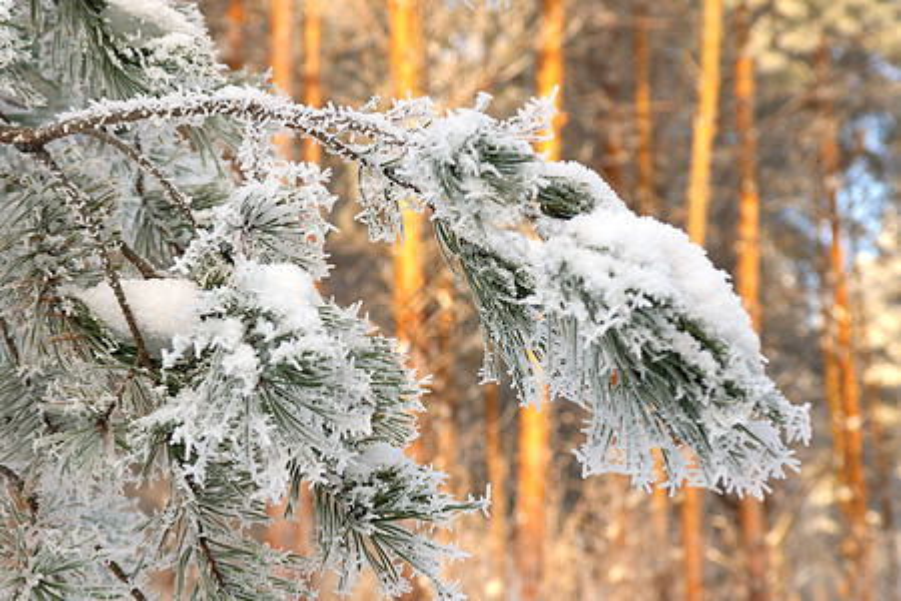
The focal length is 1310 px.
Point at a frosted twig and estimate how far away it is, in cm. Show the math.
Location: (99, 245)
Edge pixels: (41, 147), (151, 369)
Apparent size = sqrt((151 - 41)**2 + (369 - 147)**2) = 248 px
True size ~ 14.9 cm
Distance from the camera = focal length * true size / apparent size = 1310 * 14.9 / 248 = 78.7 cm
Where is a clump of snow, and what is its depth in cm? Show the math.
Location: (147, 309)
Edge pixels: (69, 291), (197, 315)
Apparent size = sqrt((197 - 69)**2 + (315 - 291)**2) = 130 px
True size ~ 7.5 cm
Distance from the camera = focal length * true size / apparent size = 1310 * 7.5 / 130 = 75.6 cm
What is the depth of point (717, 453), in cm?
61.3
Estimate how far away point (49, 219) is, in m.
0.842
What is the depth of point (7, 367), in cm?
91.5
